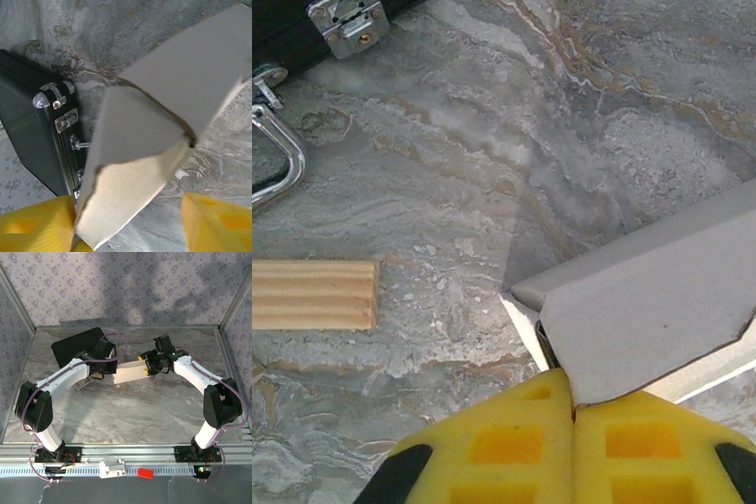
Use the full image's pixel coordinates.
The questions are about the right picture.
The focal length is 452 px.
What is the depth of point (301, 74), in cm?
20.6
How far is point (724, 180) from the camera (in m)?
0.245
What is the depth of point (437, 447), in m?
0.063
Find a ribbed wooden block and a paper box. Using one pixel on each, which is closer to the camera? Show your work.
Ribbed wooden block: at (298, 293), depth ≈ 18.7 cm
Paper box: at (731, 264), depth ≈ 9.2 cm
Compare the depths: 9.2 < 18.7
Closer to the camera: paper box
